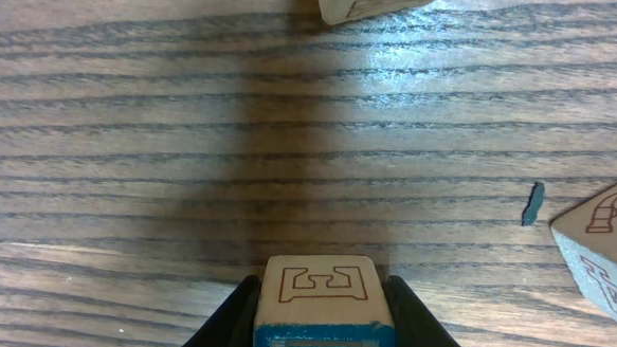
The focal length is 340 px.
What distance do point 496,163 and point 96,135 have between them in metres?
0.111

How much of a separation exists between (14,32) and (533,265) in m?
0.157

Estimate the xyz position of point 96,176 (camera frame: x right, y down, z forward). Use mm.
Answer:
(-59, 1, 97)

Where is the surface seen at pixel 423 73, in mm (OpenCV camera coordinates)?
(31, -27, 90)

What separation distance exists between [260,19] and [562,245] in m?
0.106

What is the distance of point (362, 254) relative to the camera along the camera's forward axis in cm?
10.1

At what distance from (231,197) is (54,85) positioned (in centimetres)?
5.4

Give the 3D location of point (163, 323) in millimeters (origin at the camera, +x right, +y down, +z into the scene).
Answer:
(-45, 46, 107)

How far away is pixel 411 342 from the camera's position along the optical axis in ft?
0.214

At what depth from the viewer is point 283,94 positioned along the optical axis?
3.59 inches

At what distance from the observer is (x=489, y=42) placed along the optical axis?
0.088 metres

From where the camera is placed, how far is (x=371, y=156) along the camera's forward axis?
9.5 cm

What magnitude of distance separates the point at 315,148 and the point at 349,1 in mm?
40

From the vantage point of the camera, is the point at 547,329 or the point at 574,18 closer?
the point at 574,18

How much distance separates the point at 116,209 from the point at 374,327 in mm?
77

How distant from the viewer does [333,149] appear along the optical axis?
0.311 ft

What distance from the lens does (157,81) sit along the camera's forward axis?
91mm

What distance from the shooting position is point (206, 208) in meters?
0.098

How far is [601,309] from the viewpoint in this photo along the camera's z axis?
3.78 inches
